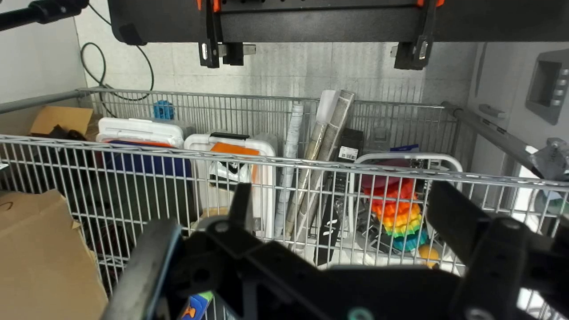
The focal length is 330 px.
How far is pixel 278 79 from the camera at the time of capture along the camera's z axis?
114.2 cm

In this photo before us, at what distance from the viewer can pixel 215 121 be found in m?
1.222

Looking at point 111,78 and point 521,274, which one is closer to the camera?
point 521,274

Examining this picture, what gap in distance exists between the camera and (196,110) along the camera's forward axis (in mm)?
1227

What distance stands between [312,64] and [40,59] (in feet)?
3.065

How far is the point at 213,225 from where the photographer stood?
0.384ft

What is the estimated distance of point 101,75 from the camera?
4.251 feet

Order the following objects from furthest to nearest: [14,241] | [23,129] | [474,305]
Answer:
[23,129] → [14,241] → [474,305]

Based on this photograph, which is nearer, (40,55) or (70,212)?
(70,212)

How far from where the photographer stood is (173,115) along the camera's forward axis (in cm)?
124.9

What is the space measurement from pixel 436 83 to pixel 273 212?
0.657 metres

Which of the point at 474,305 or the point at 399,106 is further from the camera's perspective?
the point at 399,106

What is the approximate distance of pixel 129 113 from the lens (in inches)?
51.98

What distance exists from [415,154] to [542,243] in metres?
0.816

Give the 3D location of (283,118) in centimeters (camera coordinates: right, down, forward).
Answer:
(-0.5, -15.3, 116.1)

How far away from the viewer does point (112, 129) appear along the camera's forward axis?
104.3 cm

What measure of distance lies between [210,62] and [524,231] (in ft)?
1.507

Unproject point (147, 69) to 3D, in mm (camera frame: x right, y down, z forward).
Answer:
(-524, -351, 1240)

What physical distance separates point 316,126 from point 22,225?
0.753 meters

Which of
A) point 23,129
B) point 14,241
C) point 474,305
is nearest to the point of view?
point 474,305

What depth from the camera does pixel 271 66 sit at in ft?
3.723

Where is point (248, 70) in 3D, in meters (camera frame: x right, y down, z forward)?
(-0.131, -0.321, 1.158)

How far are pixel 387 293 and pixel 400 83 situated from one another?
1072 mm
